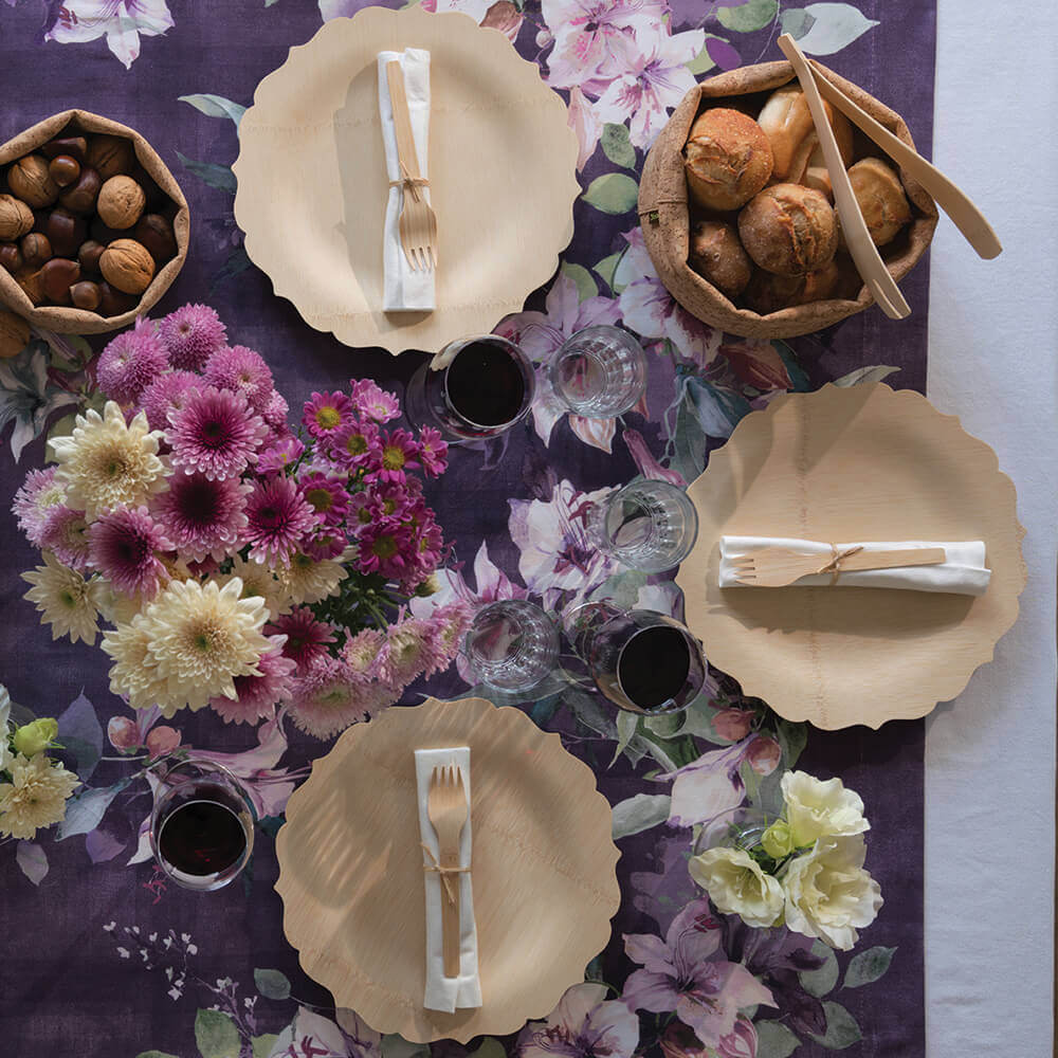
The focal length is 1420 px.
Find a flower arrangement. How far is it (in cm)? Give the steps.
Location: (238, 536)
Edge pixels: (73, 429), (444, 667)
Span in the image = sqrt((444 - 73)**2 + (667 - 429)**2) = 441 px
Real span ~ 27.6 cm
Distance = focal length * real span / span in the image = 1420 * 27.6 / 441 = 88.9 cm
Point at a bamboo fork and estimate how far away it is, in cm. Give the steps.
Location: (412, 172)
Edge pixels: (395, 60), (424, 270)
Span in the image = sqrt((424 - 395)**2 + (270 - 60)**2) = 212 px
Real span ~ 17.5 cm
Distance = focal length * real span / span in the image = 1420 * 17.5 / 212 = 117.2 cm
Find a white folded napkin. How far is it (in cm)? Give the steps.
Location: (468, 930)
Edge pixels: (438, 750), (453, 1010)
Span in the image = sqrt((453 - 438)**2 + (1010 - 750)**2) = 260 px
Real span ~ 21.2 cm
Distance = focal length * real span / span in the image = 1420 * 21.2 / 260 = 115.8 cm
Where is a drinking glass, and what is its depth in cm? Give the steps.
Location: (637, 657)
Edge pixels: (566, 617), (698, 691)
Span in the image = sqrt((698 - 566)**2 + (691 - 617)**2) = 151 px
Real span ~ 11.6 cm
Distance = focal length * real span / span in the image = 1420 * 11.6 / 151 = 109.1 cm
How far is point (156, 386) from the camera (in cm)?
88.4
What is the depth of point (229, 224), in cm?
120.9
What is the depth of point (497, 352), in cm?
108.8
